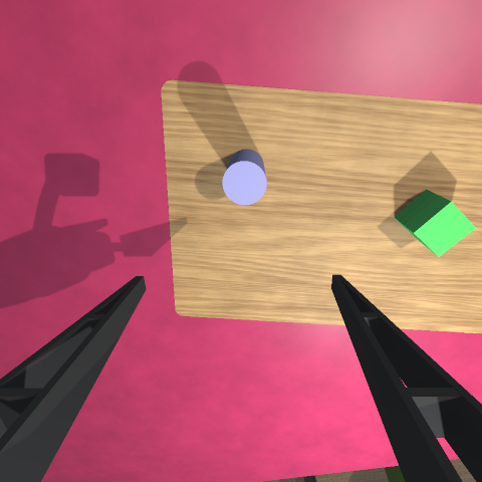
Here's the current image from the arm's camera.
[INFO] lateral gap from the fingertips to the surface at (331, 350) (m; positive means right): +0.127
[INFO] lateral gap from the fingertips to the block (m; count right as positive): +0.194
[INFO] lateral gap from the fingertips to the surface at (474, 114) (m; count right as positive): +0.232
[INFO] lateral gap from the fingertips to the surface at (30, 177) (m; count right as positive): -0.249
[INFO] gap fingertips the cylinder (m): 0.142
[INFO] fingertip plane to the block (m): 0.171
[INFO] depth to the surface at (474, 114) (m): 0.286
